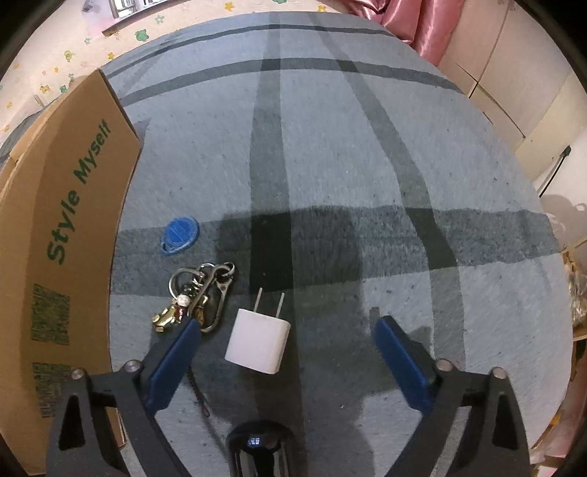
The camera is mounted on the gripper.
### Which is further off, the surface at column 335, row 282 or the white plug adapter at column 259, row 345?
the surface at column 335, row 282

### Which is at a greater distance from the camera, the surface at column 196, row 95 or the blue oval tag at column 179, row 235?
the surface at column 196, row 95

### Which object lies further away from the lens, the surface at column 338, row 120 or the surface at column 401, row 430?
the surface at column 338, row 120

### Of the surface at column 237, row 349 and the surface at column 352, row 316, which lies nearer to the camera?
the surface at column 237, row 349

### What's the as-the-crow-flies distance from the white plug adapter at column 259, row 345 to the blue oval tag at column 179, row 235? Measure in cm.
9.4 centimeters

### What's the 3D distance the surface at column 196, row 95 to the surface at column 352, row 316? Measure in cm.
29.9 centimeters

### depth of the surface at column 235, row 396
Measure in cm.
10.9 centimeters

### how far apart the surface at column 235, row 396 and the surface at column 335, row 282
Measure in cm.
9.0 centimeters

